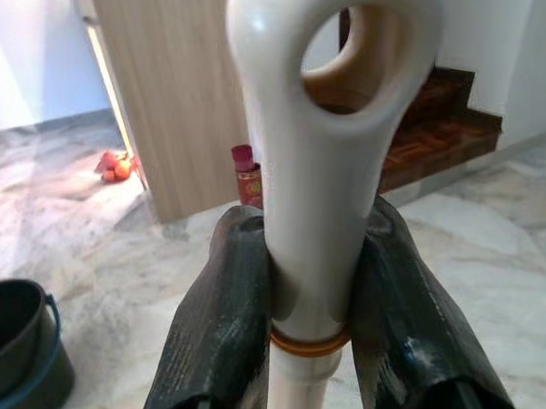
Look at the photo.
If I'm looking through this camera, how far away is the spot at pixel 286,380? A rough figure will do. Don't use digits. ten centimetres
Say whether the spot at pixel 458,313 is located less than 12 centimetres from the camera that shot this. yes
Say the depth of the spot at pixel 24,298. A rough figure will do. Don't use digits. ninety-six centimetres
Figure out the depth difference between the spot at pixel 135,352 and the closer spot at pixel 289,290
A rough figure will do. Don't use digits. ninety-five centimetres
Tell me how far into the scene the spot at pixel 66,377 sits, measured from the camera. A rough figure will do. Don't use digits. ninety-three centimetres
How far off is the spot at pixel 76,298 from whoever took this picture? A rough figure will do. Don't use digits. one hundred twenty-four centimetres
